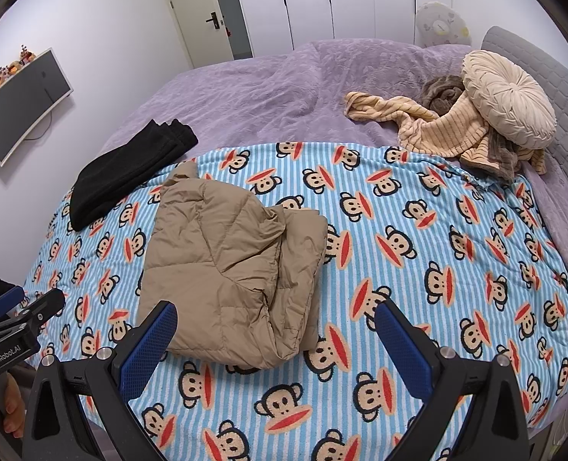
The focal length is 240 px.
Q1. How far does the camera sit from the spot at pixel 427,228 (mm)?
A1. 420 millimeters

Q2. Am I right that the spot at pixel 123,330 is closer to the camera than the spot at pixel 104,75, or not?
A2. yes

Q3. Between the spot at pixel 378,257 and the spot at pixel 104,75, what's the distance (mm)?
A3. 1993 millimeters

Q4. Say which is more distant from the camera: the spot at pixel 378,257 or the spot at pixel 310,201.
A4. the spot at pixel 310,201

